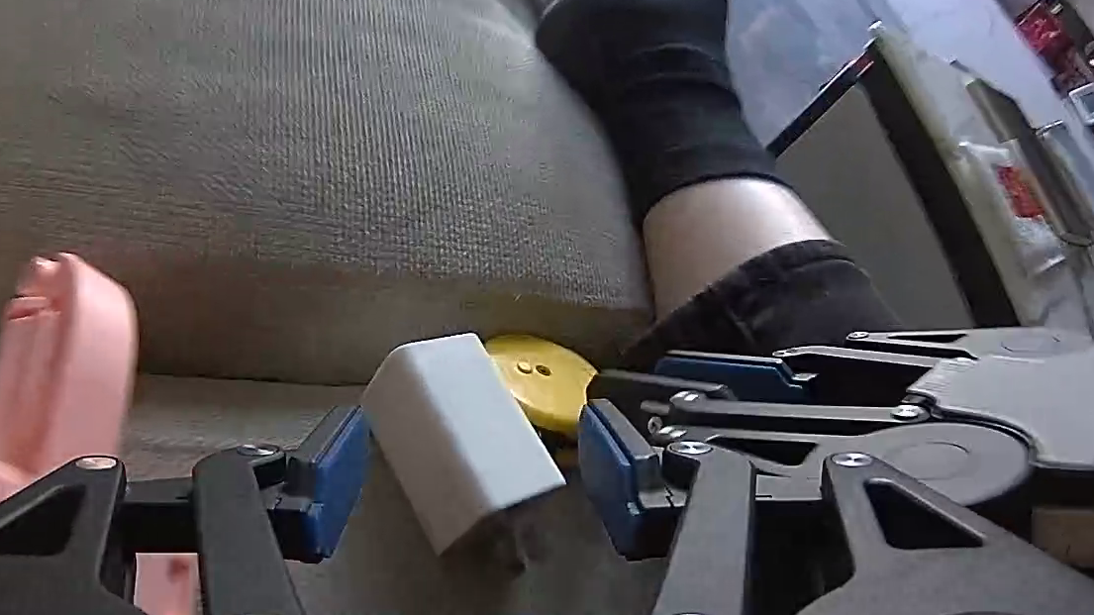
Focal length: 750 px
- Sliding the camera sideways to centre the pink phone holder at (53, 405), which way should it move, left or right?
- left
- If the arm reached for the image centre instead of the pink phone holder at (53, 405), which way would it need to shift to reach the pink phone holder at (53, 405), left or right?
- left
